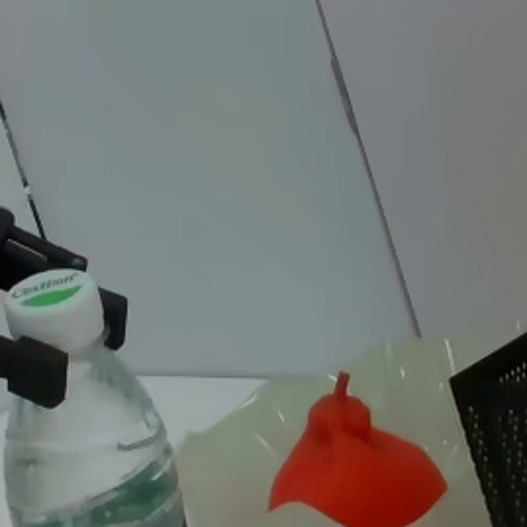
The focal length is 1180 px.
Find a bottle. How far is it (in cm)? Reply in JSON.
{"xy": [95, 500], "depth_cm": 41.5}
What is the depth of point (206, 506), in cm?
55.0
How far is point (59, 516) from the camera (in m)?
0.41
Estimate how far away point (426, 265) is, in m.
0.72
